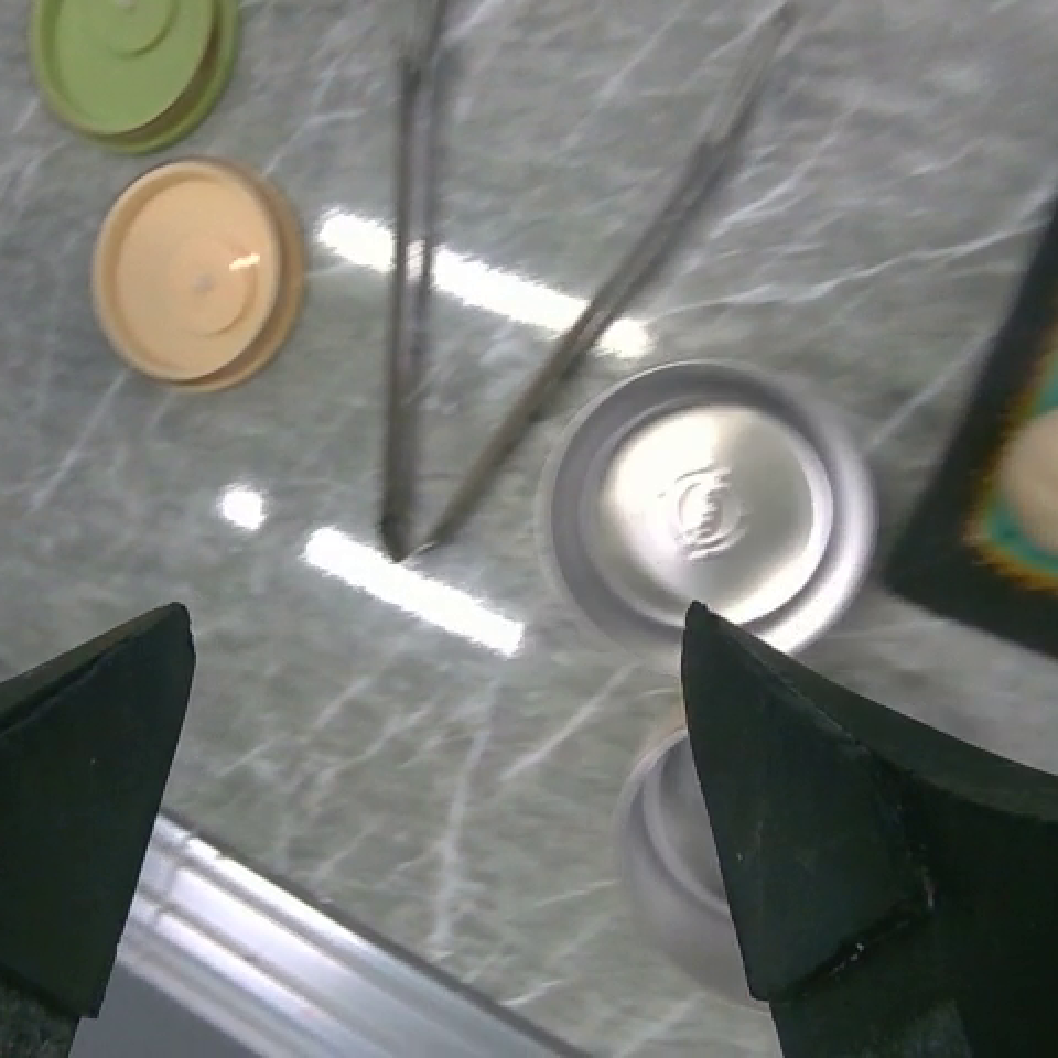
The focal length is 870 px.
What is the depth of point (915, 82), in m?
0.34
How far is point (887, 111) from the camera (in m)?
0.34
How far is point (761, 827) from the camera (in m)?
0.11
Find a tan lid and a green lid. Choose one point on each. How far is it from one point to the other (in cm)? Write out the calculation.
Tan lid: at (188, 263), depth ≈ 42.5 cm
Green lid: at (128, 71), depth ≈ 42.9 cm
Gap across the image ≈ 10.3 cm
Depth gap = 42.9 - 42.5 = 0.4 cm
Distance = sqrt(gap across the image^2 + depth gap^2) = sqrt(10.3^2 + 0.4^2) = 10.3 cm
